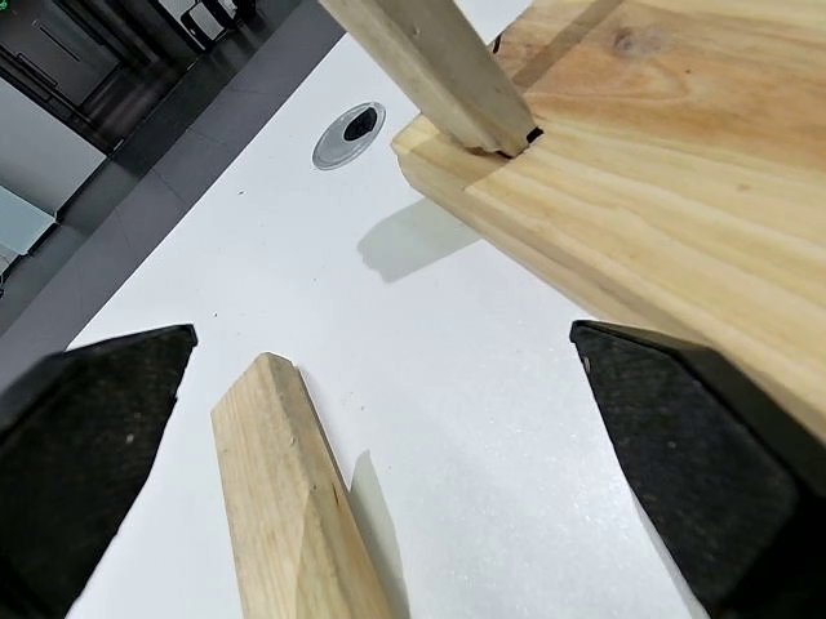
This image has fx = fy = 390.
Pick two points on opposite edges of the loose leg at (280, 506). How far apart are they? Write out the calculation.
Physical size ≈ 4.5 cm
Opposite edges: (229, 528), (342, 481)
Size in the image = √((342 - 229)² + (528 - 481)²) = 122 px
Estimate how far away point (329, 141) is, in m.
0.304
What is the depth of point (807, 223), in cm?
8.9
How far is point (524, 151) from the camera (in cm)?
14.9
